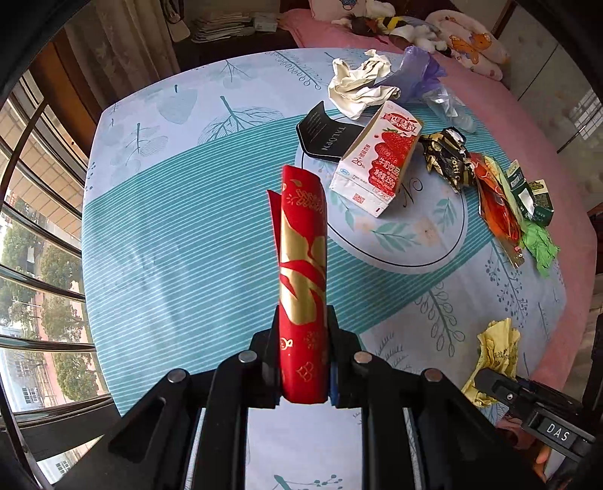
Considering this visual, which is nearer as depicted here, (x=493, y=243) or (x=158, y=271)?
(x=158, y=271)

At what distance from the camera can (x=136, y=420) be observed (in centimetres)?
4.1

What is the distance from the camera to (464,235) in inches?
8.12

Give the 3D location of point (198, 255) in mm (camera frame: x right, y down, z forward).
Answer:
(-82, 0, 174)

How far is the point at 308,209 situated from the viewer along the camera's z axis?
8.3cm

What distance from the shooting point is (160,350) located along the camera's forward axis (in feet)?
0.486

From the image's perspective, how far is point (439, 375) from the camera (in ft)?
0.203

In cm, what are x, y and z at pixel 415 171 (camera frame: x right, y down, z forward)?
(12.8, -9.3, 22.3)

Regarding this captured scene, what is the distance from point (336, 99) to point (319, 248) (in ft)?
0.794

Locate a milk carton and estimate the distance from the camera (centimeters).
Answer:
(379,158), 17.0 centimeters

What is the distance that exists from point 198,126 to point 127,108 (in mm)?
166

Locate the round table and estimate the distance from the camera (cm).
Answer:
[158, 233], 17.6 cm

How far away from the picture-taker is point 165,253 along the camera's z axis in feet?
0.565

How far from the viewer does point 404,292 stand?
0.594 ft

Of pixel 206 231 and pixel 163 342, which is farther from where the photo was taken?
pixel 206 231

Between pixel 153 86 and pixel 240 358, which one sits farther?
pixel 153 86

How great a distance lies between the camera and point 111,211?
17.7 centimetres

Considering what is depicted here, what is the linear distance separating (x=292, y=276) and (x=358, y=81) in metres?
0.252

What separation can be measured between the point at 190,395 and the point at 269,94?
1.023 feet
